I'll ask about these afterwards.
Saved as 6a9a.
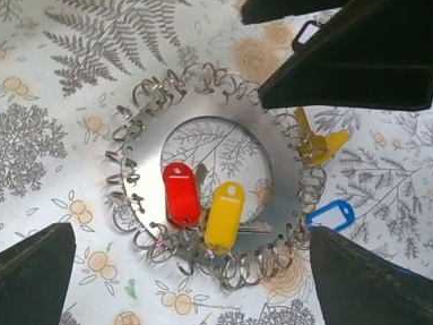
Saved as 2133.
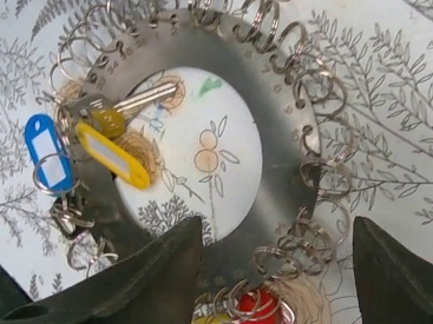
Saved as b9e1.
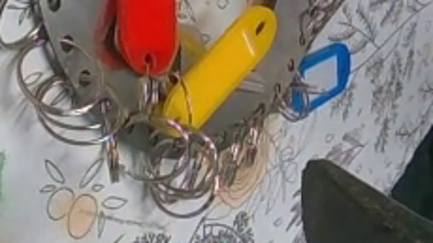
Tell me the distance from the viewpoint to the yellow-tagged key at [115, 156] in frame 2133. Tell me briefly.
The yellow-tagged key at [115, 156] in frame 2133 is at a depth of 22.3cm.
